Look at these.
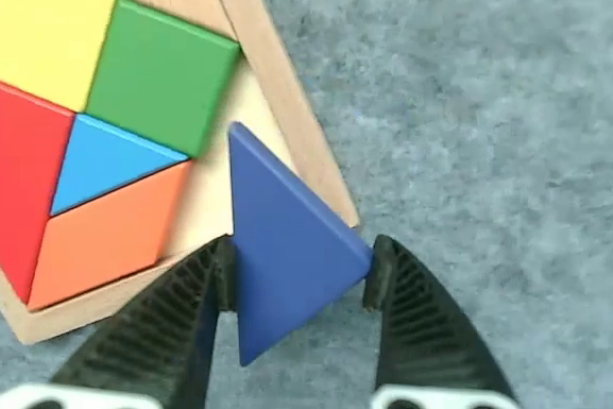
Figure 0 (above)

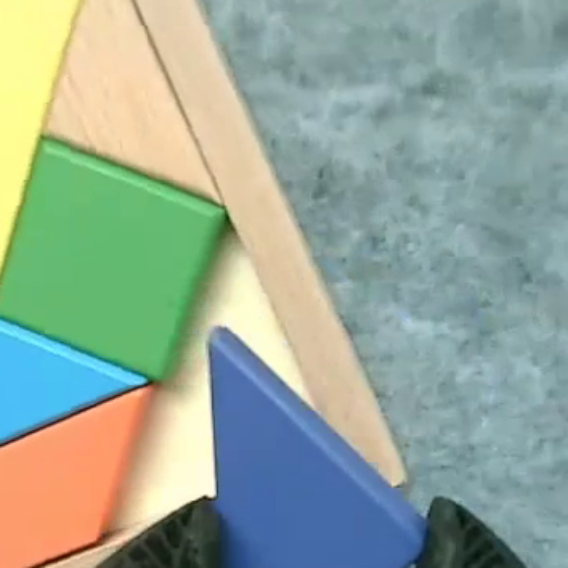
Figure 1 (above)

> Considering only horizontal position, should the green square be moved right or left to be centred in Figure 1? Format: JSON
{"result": "right"}
